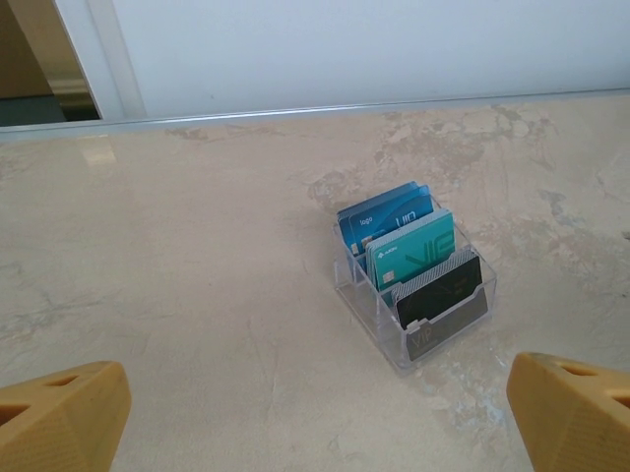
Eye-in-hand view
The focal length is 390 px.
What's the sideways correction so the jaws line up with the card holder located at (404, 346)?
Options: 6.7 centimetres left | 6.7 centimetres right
6.7 centimetres right
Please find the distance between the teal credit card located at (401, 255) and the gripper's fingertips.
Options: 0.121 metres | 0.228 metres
0.228 metres
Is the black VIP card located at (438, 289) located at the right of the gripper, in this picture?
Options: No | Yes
Yes
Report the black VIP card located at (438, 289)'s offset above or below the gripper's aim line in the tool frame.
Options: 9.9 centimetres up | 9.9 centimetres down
9.9 centimetres down
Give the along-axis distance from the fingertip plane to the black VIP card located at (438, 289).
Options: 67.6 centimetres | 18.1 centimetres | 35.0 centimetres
18.1 centimetres
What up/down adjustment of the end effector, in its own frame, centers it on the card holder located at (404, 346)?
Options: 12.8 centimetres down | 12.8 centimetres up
12.8 centimetres down
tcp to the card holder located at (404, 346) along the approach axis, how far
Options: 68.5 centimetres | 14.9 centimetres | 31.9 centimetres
14.9 centimetres
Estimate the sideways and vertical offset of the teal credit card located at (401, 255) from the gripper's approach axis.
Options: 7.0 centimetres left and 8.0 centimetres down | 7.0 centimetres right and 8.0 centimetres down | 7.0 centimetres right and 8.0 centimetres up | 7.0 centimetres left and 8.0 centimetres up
7.0 centimetres right and 8.0 centimetres down
